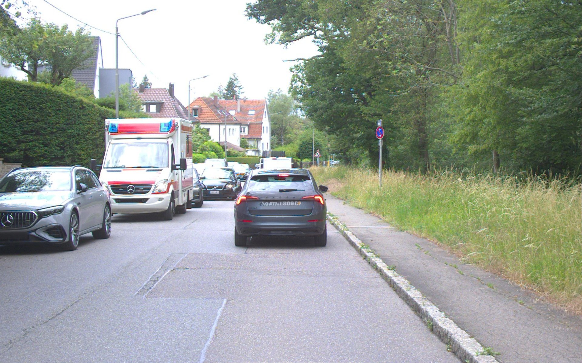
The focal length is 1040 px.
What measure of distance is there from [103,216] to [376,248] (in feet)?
18.3

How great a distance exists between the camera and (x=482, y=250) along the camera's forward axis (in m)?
15.4

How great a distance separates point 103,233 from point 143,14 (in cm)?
2639

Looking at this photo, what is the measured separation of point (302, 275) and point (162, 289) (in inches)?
98.7

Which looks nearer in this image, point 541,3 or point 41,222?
point 41,222

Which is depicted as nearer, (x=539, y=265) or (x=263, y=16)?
(x=539, y=265)

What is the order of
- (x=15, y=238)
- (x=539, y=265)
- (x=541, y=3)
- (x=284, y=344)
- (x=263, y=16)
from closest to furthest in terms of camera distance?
(x=284, y=344) → (x=539, y=265) → (x=15, y=238) → (x=541, y=3) → (x=263, y=16)

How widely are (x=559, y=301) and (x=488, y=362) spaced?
11.5 feet

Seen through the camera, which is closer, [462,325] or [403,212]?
[462,325]

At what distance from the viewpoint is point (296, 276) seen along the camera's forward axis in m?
14.2

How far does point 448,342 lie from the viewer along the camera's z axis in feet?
29.5

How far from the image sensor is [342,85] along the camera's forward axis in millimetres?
56185

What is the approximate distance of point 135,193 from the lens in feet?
89.1

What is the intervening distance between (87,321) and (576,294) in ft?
16.1

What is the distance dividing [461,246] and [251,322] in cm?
794

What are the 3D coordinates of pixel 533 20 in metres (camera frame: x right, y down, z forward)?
(6.46, -4.14, 27.47)

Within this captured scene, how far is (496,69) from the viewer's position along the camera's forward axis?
27798 mm

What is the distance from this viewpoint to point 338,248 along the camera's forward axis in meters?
19.3

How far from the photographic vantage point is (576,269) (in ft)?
36.1

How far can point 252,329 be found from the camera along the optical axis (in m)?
9.63

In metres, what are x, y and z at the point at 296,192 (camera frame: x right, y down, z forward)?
(0.12, 0.25, 18.31)

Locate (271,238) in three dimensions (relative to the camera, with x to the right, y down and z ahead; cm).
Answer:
(-33, 109, 1889)

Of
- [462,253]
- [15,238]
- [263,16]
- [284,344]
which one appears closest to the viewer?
[284,344]
